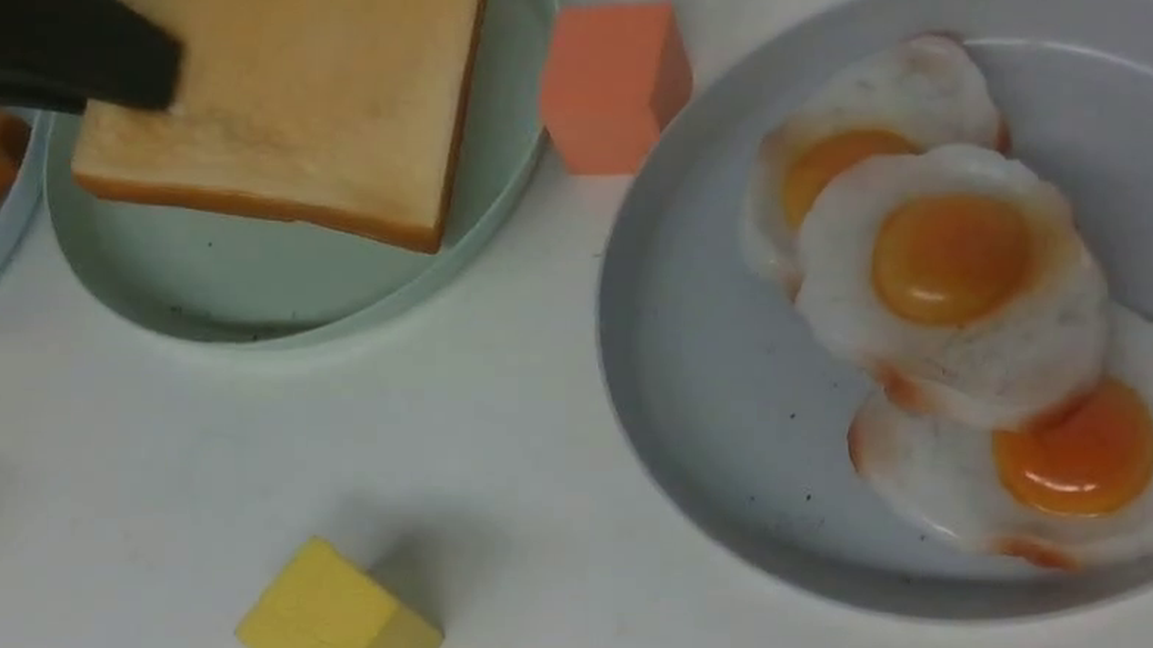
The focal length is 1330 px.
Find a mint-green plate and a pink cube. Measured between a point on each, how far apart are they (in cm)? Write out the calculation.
Mint-green plate: pixel (215, 279), depth ≈ 44.9 cm
Pink cube: pixel (614, 84), depth ≈ 38.4 cm
Gap in the image plane ≈ 13.6 cm
Depth gap = 44.9 - 38.4 = 6.5 cm
Distance = √(gap in the image plane² + depth gap²) = √(13.6² + 6.5²) = 15.1 cm
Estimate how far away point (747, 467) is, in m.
0.360
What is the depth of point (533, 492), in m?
0.382
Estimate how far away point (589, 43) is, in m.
0.392
